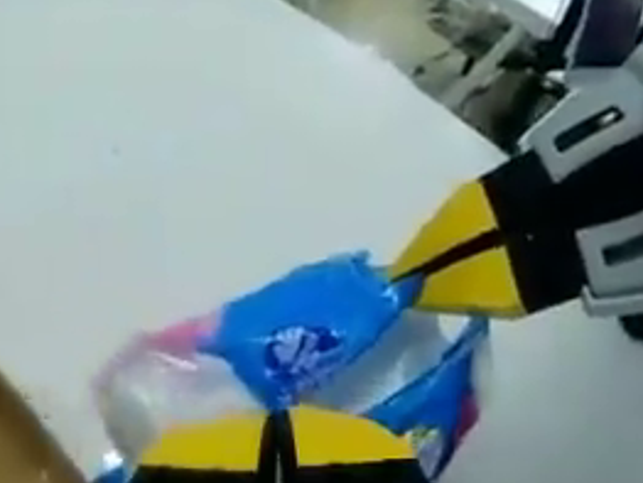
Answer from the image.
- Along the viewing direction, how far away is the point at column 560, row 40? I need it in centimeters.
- Looks like 78.3 cm.
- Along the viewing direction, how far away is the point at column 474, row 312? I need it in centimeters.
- Looks like 15.9 cm.
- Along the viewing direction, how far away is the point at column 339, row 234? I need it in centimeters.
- Looks like 46.3 cm.
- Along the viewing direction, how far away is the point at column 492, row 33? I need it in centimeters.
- Looks like 221.8 cm.
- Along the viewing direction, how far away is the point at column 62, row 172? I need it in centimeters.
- Looks like 40.4 cm.
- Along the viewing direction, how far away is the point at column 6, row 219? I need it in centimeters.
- Looks like 34.7 cm.
